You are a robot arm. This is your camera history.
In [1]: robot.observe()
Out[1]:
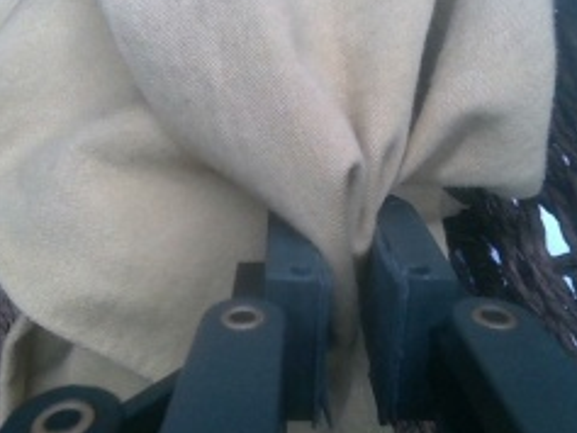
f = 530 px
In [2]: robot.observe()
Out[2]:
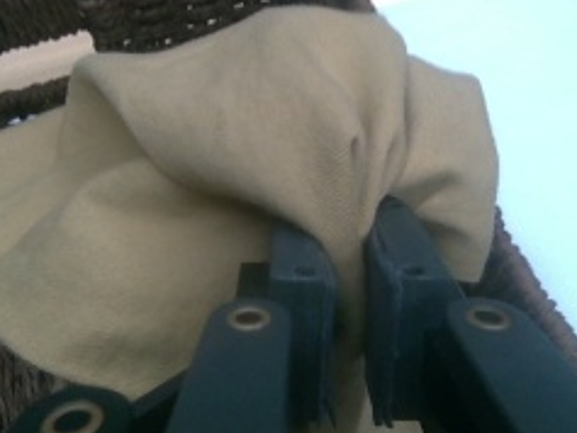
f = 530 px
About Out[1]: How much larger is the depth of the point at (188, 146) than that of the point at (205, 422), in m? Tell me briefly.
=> by 0.040 meters
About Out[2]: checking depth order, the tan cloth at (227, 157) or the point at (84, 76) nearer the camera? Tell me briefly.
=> Closer: the tan cloth at (227, 157)
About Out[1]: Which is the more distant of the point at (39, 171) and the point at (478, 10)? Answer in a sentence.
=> That would be the point at (39, 171).
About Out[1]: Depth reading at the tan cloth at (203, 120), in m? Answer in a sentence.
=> Its depth is about 0.088 meters.
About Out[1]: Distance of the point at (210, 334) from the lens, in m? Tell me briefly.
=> Maybe 0.069 meters.
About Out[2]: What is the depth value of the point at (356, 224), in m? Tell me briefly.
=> About 0.092 meters from the camera.
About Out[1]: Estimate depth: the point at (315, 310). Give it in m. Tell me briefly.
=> Approximately 0.080 meters.
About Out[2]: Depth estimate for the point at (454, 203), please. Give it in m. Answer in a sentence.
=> The point at (454, 203) sits about 0.108 meters away.
